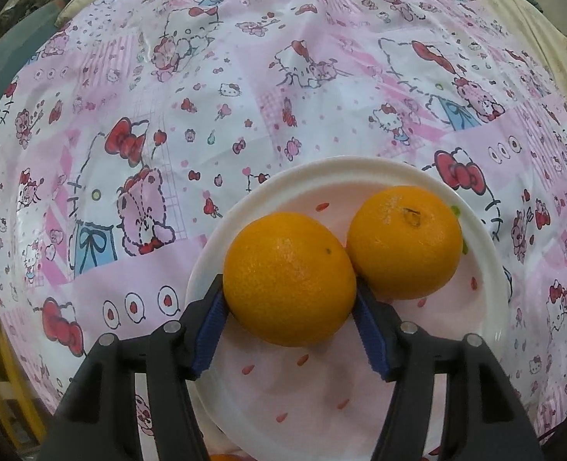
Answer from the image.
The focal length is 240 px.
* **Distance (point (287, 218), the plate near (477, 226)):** 127 mm
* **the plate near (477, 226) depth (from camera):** 119 mm
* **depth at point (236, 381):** 111 mm
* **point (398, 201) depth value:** 104 mm
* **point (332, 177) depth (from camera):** 136 mm
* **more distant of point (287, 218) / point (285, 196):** Point (285, 196)
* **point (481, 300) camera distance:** 113 mm
